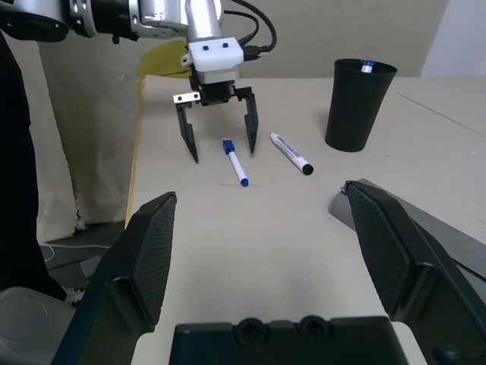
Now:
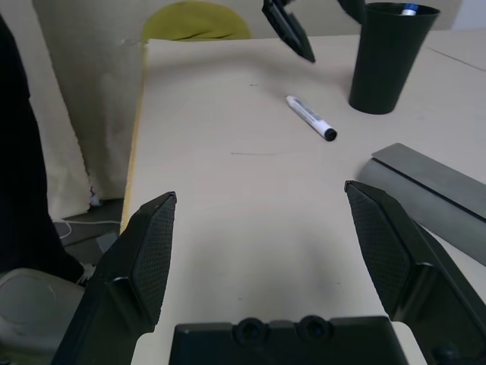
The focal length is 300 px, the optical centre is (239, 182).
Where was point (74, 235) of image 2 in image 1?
[57, 259]
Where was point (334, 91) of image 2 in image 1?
[312, 130]
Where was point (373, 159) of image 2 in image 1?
[341, 192]
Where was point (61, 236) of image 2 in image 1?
[45, 260]
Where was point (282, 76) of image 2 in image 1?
[266, 114]
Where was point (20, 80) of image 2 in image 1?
[25, 109]
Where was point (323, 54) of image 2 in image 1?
[302, 96]
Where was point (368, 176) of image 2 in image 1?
[337, 207]
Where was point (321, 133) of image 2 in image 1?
[300, 168]
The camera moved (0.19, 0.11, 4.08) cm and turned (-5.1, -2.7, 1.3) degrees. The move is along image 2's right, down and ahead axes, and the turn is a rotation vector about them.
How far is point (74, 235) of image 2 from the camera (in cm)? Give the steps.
In image 1: (57, 259)
Lens distortion: small
Without the rotation = (57, 259) rotated by (5.1, 2.7, -1.3) degrees = (80, 233)
Shift in x = 80 - 74 = 6 px, too small to triangulate
Estimated depth ≈ 121.0 cm
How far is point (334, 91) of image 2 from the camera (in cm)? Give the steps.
In image 1: (312, 130)
Lens distortion: small
Without the rotation = (312, 130) rotated by (5.1, 2.7, -1.3) degrees = (327, 99)
Shift in y = 99 - 91 = 8 px, too small to triangulate
Estimated depth ≈ 45.8 cm
